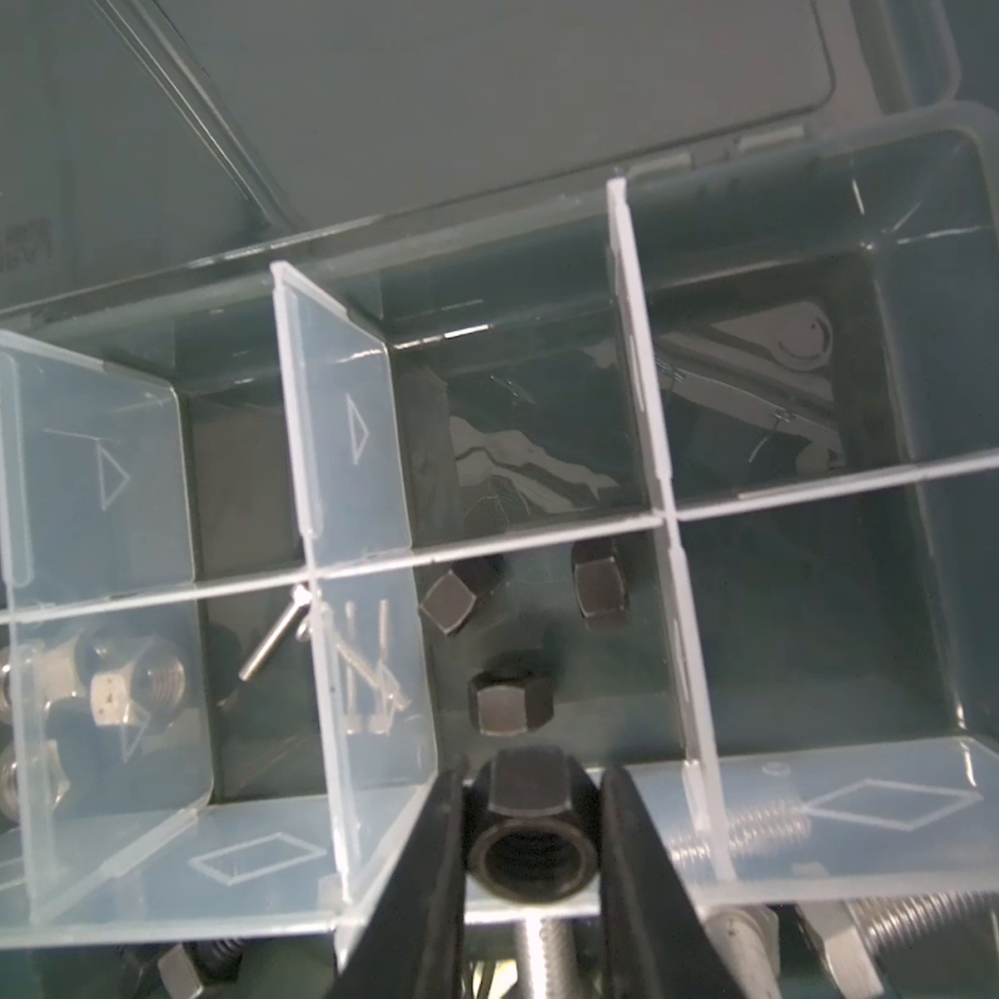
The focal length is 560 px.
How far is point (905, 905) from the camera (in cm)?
13.0
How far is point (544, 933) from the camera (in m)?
0.138
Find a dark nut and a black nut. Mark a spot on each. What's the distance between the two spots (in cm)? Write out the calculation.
Dark nut: pixel (513, 692), depth ≈ 14.7 cm
Black nut: pixel (534, 796), depth ≈ 8.4 cm
Difference across the image ≈ 0.9 cm
Depth difference = 14.7 - 8.4 = 6.3 cm
Straight-line distance = √(difference across the image² + depth difference²) = √(0.9² + 6.3²) = 6.4 cm
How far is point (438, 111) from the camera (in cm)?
17.7
